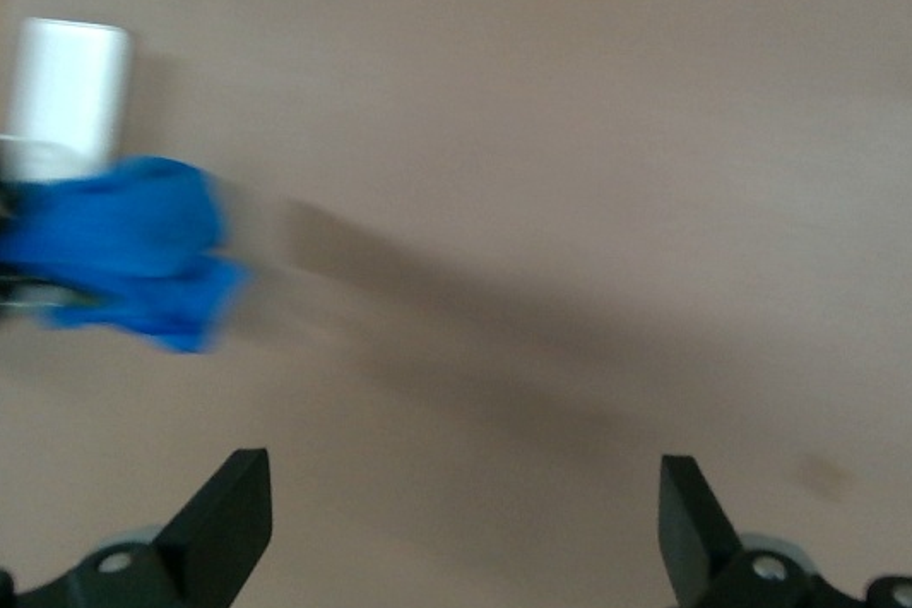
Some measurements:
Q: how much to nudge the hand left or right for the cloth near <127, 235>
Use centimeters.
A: Left: 21.9 centimeters
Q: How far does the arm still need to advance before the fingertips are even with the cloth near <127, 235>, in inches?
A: 9.4 inches
